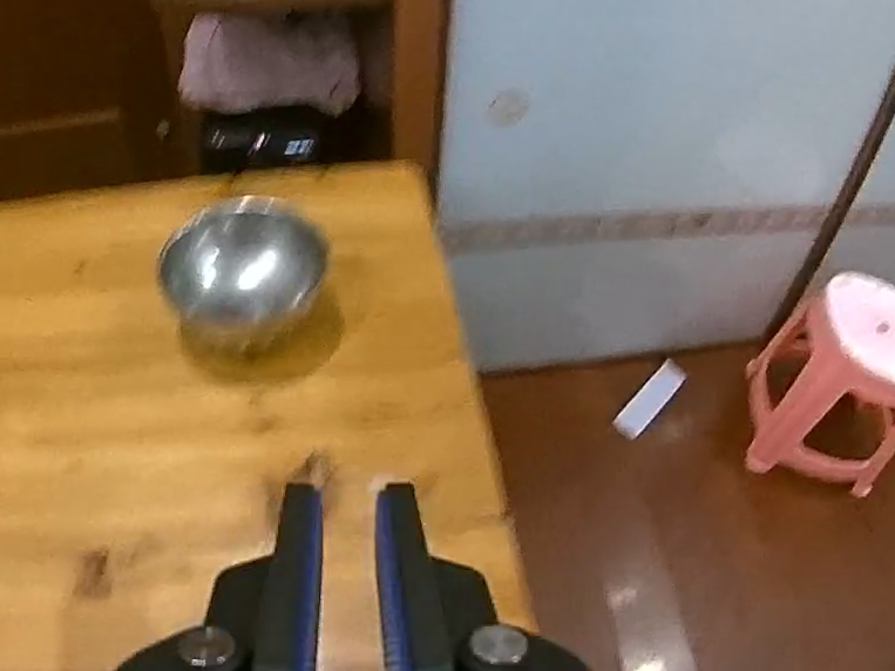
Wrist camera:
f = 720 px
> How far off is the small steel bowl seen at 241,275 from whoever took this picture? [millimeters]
The small steel bowl seen at 241,275 lies at roughly 485 mm from the camera.
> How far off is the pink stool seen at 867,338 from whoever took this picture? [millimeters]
The pink stool seen at 867,338 lies at roughly 927 mm from the camera.
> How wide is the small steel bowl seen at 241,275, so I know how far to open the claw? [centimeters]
The span of the small steel bowl seen at 241,275 from edge to edge is 10.7 cm.
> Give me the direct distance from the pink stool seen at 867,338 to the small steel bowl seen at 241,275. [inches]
The straight-line distance between the pink stool seen at 867,338 and the small steel bowl seen at 241,275 is 39.7 in.
